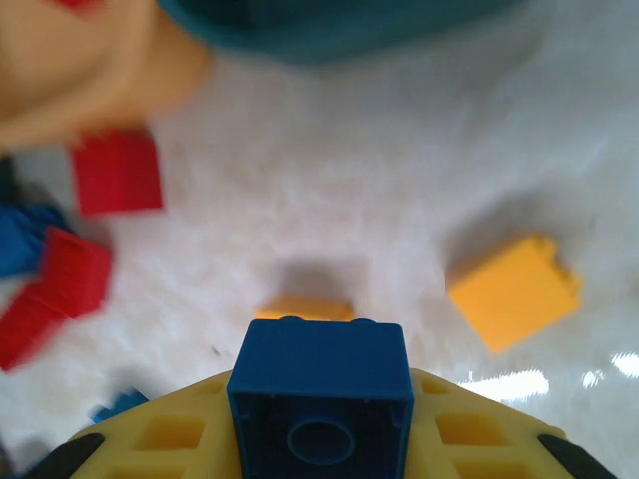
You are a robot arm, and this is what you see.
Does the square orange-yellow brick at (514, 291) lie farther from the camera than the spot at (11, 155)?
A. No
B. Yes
A
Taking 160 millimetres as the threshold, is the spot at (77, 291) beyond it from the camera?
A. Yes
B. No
A
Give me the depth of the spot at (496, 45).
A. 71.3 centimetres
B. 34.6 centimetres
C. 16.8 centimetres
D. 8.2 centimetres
C
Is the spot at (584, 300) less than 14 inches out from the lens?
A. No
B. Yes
B
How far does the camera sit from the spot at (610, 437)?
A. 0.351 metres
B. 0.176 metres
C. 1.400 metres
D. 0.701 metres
B
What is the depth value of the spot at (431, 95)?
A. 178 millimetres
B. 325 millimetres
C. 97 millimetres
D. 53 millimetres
A
